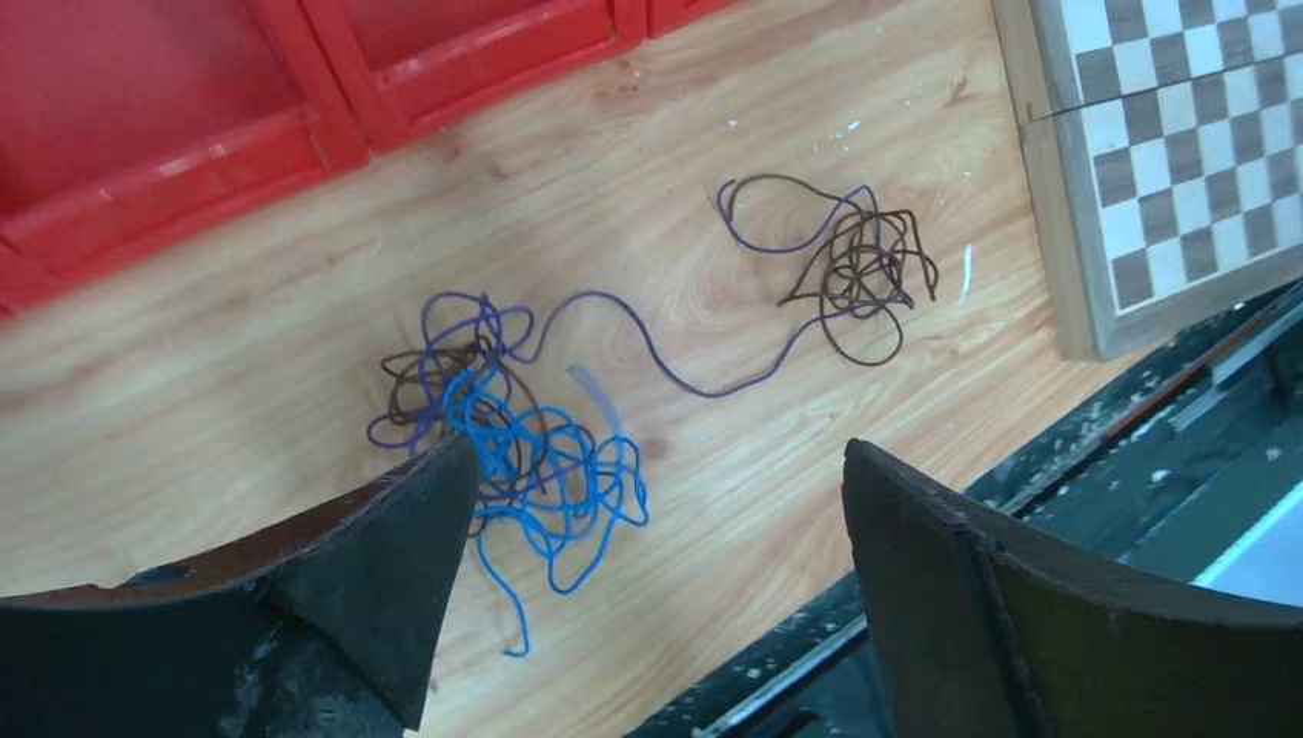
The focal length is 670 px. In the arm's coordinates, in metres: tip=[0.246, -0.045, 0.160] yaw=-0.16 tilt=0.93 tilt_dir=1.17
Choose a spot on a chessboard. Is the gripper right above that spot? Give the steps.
Chessboard: at (1156, 83)
Where the gripper would land: (551, 412)
Error right in the image ~ 0.350 m
Error up in the image ~ 0.193 m
Image right, in the arm's axes = (cos(yaw), sin(yaw)) = (cos(-0.16), sin(-0.16)) = (0.987, -0.159)
Image up, in the arm's axes = (-sin(yaw), cos(yaw)) = (0.159, 0.987)
Move = error right * image right + error up * image up = 0.350 * (0.987, -0.159) + 0.193 * (0.159, 0.987) = (0.376, 0.135) m
New position = tip + move = (0.246, -0.045) + (0.376, 0.135) = (0.622, 0.090) m
Distance to move = sqrt(0.376**2 + 0.135**2) = 0.400 m
Lined up (within 0.02 m)? 0.400 >= 0.02, so no
